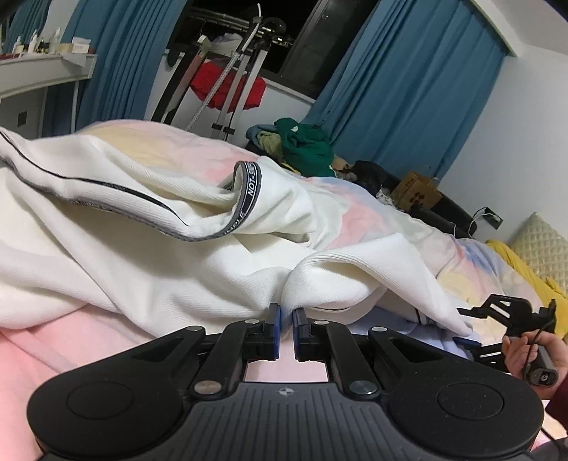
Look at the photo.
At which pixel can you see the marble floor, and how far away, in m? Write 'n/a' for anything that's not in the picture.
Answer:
n/a
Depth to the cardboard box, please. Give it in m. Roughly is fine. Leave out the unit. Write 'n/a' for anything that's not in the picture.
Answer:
1.8
